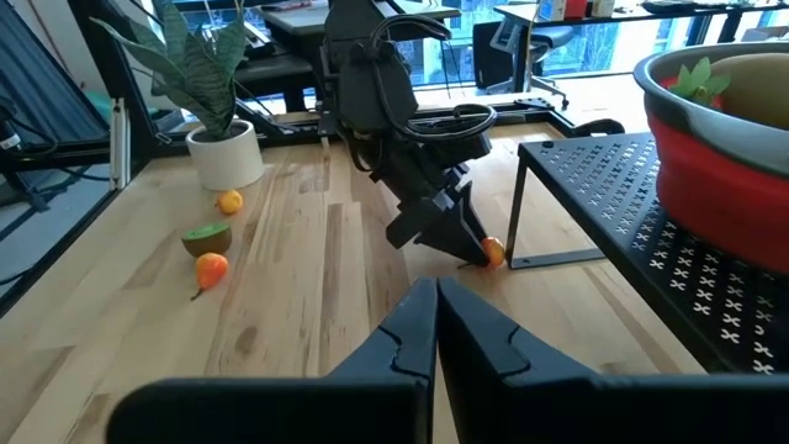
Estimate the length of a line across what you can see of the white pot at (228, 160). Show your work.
Actual size: about 9.1 cm
Edge pixels: (195, 164), (258, 147)
Size in the image = sqrt((258 - 195)^2 + (164 - 147)^2) = 65 px
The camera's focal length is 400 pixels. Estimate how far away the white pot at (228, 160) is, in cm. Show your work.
Distance from the camera = focal length * actual size / size in the image = 400 * 9.1 / 65 = 56.0 cm
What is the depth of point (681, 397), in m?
0.035
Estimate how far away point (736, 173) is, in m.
0.167
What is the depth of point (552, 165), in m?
0.308
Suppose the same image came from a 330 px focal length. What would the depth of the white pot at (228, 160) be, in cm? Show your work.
Distance from the camera = focal length * actual size / size in the image = 330 * 9.1 / 65 = 46.2 cm
